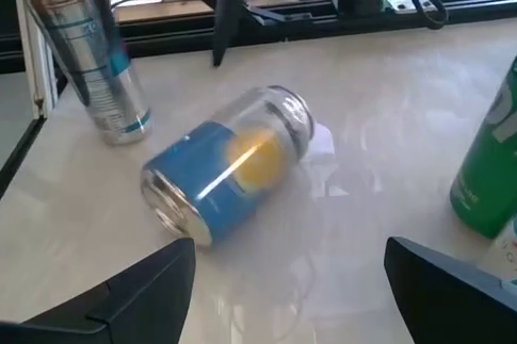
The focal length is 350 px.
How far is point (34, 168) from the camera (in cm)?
31.7
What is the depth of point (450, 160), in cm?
27.9
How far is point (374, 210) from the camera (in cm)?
25.2
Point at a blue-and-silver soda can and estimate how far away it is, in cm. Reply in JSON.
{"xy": [77, 22], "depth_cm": 24.2}
